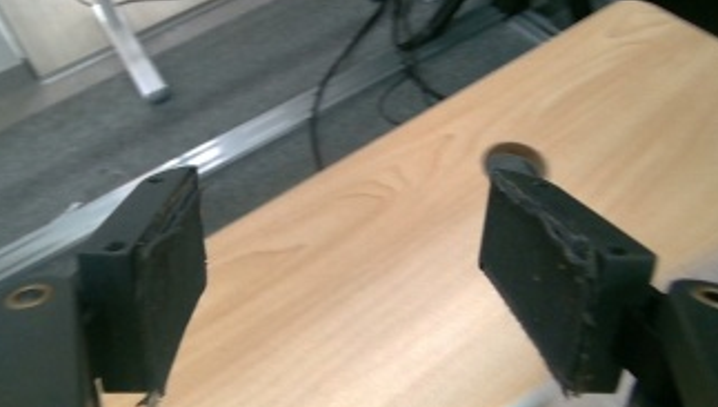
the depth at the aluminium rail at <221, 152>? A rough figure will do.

Around 118 centimeters.

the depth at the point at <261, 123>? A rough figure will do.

Around 124 centimeters.

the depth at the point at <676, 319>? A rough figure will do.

Around 7 centimeters.

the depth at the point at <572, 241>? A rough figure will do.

Around 8 centimeters.

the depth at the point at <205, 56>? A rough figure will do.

Around 139 centimeters.

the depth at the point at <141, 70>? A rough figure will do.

Around 129 centimeters.

